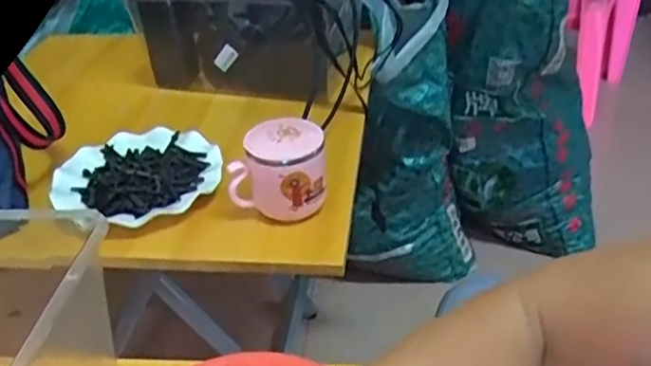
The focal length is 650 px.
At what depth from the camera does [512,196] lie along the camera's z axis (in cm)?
127.4

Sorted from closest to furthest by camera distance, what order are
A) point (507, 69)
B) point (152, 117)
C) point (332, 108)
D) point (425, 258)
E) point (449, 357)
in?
1. point (449, 357)
2. point (332, 108)
3. point (152, 117)
4. point (507, 69)
5. point (425, 258)

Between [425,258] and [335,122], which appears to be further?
[425,258]

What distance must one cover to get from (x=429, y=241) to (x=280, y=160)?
0.666m

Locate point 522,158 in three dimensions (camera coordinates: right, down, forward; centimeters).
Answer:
(37.2, -4.6, 121.8)

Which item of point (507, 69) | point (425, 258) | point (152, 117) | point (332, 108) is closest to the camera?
point (332, 108)

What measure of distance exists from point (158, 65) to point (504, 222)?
761 millimetres

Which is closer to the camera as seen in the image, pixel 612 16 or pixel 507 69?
pixel 507 69

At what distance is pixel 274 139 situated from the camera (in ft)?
2.082

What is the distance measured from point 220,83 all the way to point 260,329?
0.477 meters

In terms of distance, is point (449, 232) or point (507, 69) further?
point (449, 232)

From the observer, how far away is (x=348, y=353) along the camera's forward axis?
4.054ft

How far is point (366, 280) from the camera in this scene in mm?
1254

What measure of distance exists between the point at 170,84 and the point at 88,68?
14.71 inches

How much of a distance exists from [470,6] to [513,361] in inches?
29.85

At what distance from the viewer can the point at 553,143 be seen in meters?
1.243

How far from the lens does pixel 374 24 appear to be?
3.172 ft

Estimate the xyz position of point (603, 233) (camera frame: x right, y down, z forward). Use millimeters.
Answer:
(614, 112, 1427)

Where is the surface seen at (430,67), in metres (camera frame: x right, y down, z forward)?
(0.163, -0.179, 1.003)

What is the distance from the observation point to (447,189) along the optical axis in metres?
1.216

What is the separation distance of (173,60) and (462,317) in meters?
0.679

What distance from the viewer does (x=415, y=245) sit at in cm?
121.6

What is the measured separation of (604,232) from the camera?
56.81 inches
